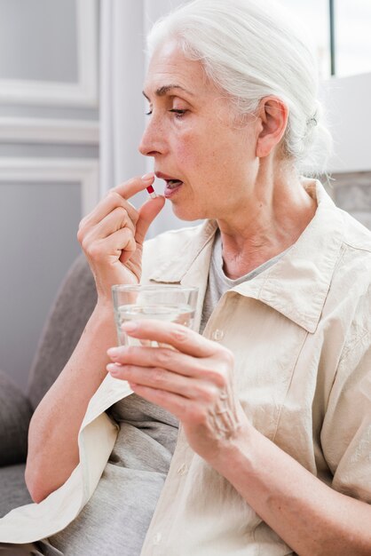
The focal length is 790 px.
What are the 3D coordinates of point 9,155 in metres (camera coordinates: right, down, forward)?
(-0.61, -0.42, 2.73)

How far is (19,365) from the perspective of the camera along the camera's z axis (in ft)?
9.27

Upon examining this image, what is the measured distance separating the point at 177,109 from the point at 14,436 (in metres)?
1.06

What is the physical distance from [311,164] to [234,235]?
0.21 m

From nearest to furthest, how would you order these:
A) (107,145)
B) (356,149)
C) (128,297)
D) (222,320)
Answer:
(128,297)
(222,320)
(356,149)
(107,145)

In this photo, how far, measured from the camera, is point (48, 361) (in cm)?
209

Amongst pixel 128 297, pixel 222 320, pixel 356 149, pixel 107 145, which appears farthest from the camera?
pixel 107 145

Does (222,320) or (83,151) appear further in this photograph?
(83,151)

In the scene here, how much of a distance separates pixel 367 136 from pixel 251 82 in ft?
1.96

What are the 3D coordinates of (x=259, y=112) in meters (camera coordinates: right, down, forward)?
(0.13, -0.28, 1.34)

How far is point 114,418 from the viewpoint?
1.47m

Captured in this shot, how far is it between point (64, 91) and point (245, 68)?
5.30 feet

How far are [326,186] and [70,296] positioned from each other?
28.3 inches

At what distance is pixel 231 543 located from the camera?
118cm

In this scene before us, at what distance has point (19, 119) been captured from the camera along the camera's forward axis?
8.81 ft

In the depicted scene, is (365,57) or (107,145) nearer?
(365,57)

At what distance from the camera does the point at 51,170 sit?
9.24 ft

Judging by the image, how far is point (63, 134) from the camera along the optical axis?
9.18ft

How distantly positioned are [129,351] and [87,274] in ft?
3.77

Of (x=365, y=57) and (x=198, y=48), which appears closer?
(x=198, y=48)

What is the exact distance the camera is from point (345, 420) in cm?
119

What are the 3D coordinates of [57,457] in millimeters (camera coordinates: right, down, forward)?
(-228, 319, 1401)

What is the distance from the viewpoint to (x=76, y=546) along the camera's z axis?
1314 millimetres
